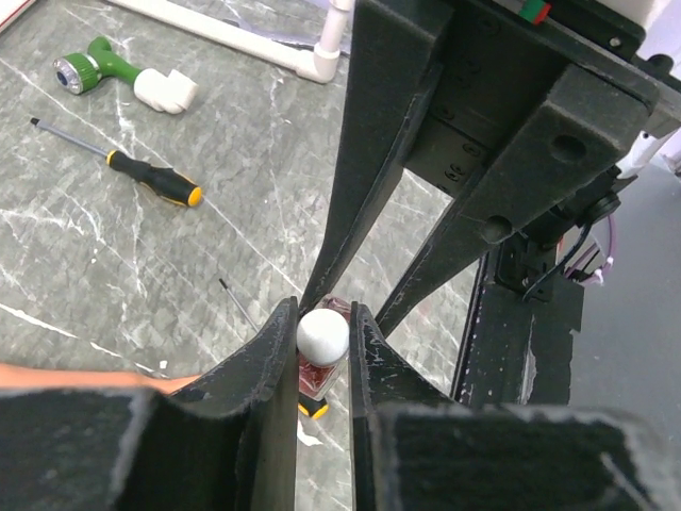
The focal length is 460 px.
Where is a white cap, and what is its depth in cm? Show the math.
Position in the image: (322, 329)
Endpoints: (322, 309), (322, 366)
Apparent size = 366 - 309 = 57 px
Actual size ≈ 1.6 cm
Distance = focal length · actual size / apparent size = 460 · 1.6 / 57 = 12.9 cm
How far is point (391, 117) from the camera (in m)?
0.123
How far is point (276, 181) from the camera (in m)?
0.524
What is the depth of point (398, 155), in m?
0.139
